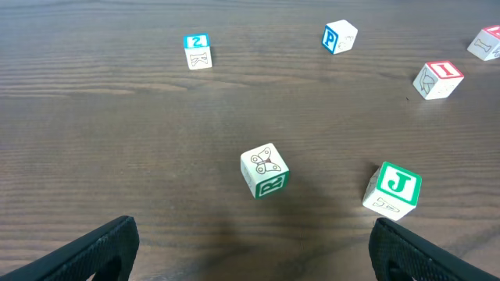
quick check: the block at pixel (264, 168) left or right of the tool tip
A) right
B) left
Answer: A) right
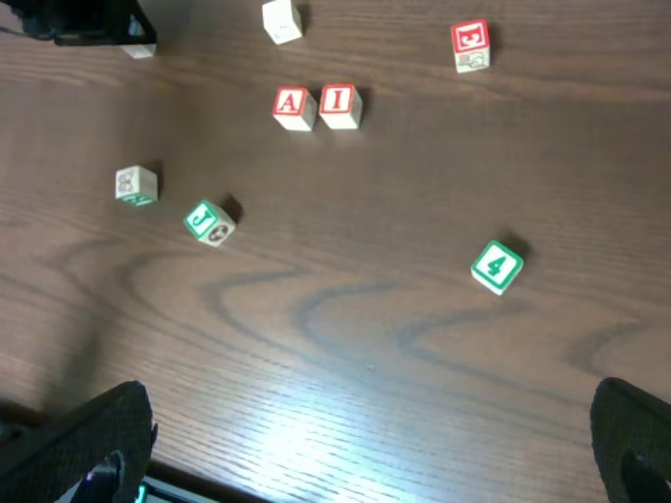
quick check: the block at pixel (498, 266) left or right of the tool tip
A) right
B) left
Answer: A) right
